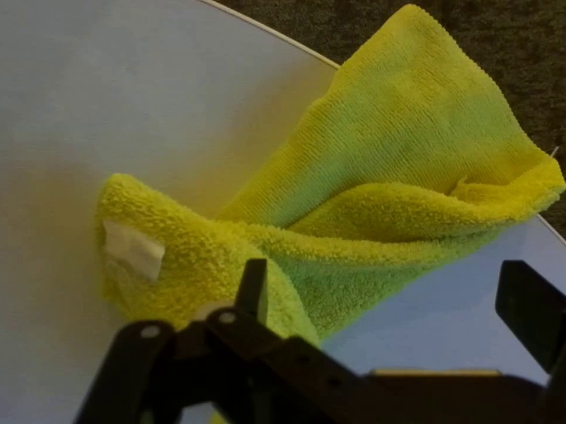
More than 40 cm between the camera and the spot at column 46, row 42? no
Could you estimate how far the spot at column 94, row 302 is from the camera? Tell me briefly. I'd say 24.5 cm.
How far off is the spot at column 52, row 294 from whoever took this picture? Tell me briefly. Roughly 24.3 cm.
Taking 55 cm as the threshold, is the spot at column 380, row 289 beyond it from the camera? no
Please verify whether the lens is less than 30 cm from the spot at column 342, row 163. yes
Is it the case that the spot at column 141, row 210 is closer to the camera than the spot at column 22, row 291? yes
